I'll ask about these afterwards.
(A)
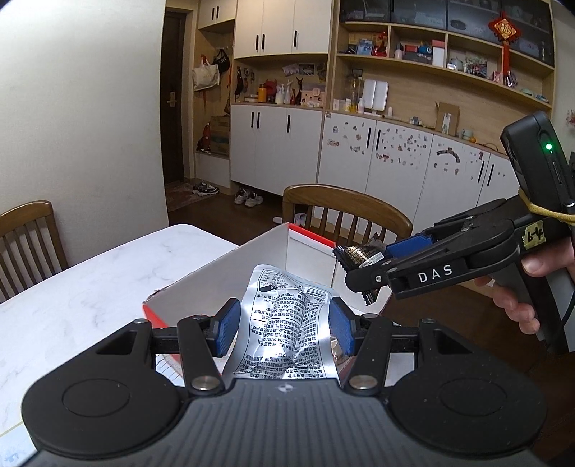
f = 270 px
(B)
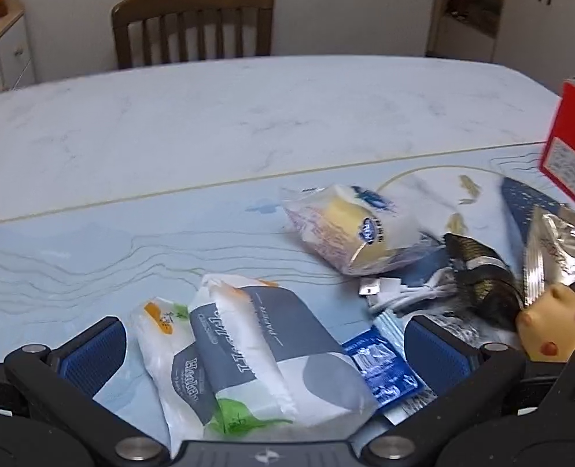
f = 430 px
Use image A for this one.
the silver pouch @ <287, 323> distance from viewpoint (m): 0.15
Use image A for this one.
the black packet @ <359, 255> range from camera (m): 0.22
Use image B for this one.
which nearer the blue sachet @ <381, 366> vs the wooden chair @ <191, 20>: blue sachet
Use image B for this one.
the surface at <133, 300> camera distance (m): 0.26
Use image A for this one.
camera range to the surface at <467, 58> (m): 1.28
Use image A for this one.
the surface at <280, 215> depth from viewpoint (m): 2.45
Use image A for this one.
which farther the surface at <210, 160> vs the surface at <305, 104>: surface at <210, 160>
